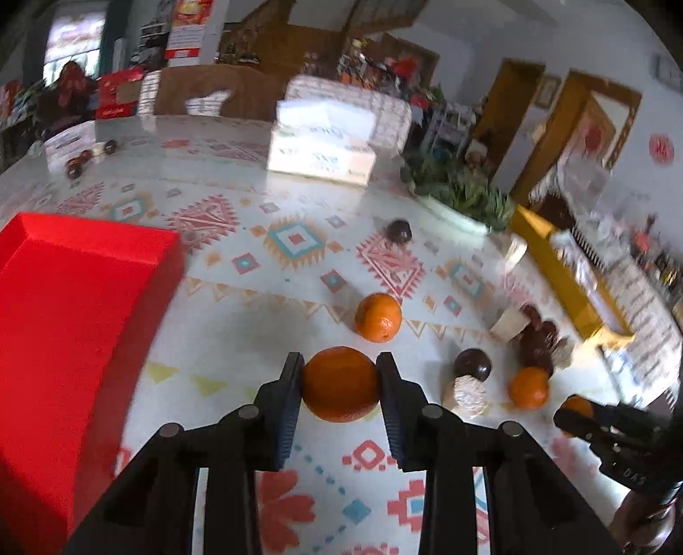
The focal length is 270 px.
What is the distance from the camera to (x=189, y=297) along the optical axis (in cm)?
16.0

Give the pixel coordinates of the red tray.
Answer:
(56,327)

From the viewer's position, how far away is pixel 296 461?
10.9 centimetres

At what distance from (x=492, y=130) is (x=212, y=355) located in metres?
3.833

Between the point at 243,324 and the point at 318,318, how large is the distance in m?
0.050

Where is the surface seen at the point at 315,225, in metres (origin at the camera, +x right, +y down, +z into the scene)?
(-0.025, -0.051, 0.258)

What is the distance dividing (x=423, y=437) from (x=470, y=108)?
4183 millimetres

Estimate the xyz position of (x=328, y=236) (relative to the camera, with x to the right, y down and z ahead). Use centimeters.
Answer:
(-1.2, -3.8, 24.9)

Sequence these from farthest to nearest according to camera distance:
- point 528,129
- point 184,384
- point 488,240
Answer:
point 528,129 > point 488,240 > point 184,384

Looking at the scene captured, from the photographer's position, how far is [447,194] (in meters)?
0.344

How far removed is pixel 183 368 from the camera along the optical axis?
0.126 m

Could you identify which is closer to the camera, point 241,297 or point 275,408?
point 275,408

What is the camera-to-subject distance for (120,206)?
7.98 inches

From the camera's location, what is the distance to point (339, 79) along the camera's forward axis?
6.377 ft

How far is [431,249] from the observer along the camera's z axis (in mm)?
288

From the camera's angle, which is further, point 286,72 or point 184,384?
point 286,72

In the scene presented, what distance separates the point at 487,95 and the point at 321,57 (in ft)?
7.330

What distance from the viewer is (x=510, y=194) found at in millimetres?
2346
